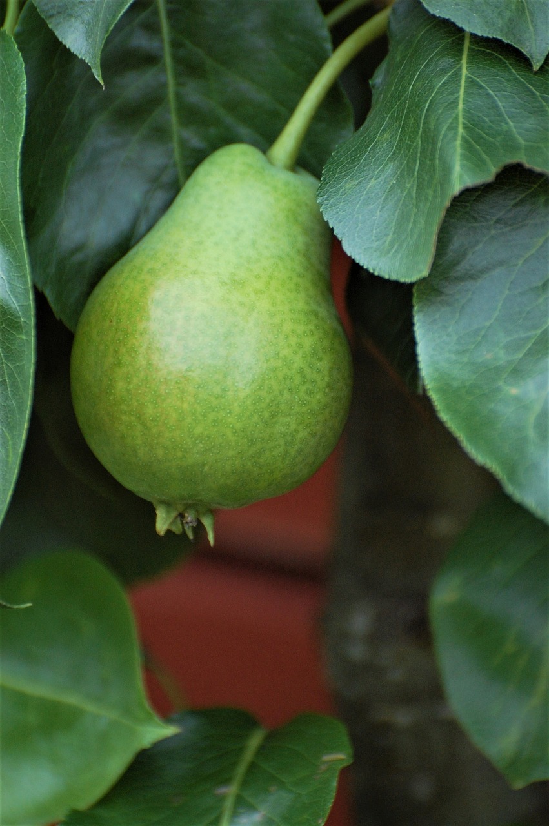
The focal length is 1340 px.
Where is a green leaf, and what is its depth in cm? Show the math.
Location: (498, 637)
Edges: (490, 501), (515, 786)
Apparent span = √((515 − 490)² + (786 − 501)²) = 286 px
Real span ≈ 7.7 cm
Distance = focal length × real span / apparent span = 1340 × 7.7 / 286 = 36.1 cm
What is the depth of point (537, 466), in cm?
26.7
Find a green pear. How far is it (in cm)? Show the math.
Location: (216, 345)
Edges: (173, 527), (262, 153)
Apparent span = √((262 − 173)² + (527 − 153)²) = 384 px
Real span ≈ 8.4 cm
Distance = focal length × real span / apparent span = 1340 × 8.4 / 384 = 29.3 cm
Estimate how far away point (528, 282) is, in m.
0.29
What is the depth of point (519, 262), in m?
0.29
